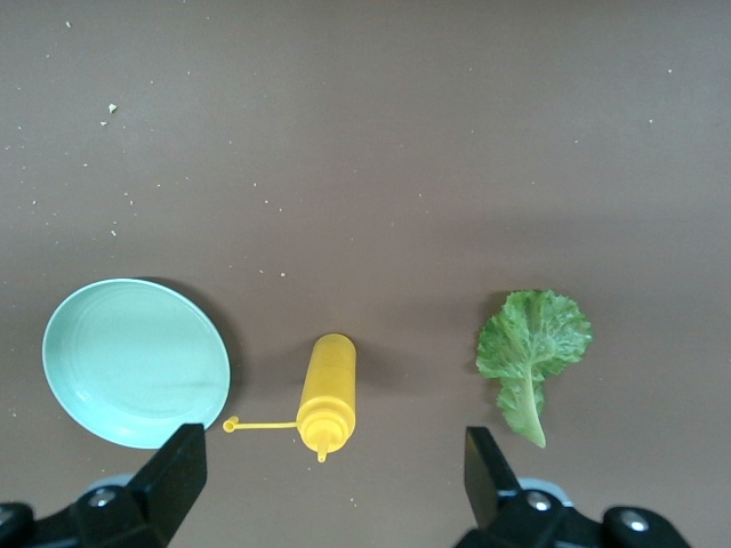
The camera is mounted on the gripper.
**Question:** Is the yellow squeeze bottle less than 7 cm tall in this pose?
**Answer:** nope

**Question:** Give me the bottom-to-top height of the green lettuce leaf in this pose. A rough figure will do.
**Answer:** Its top is 4 cm up.

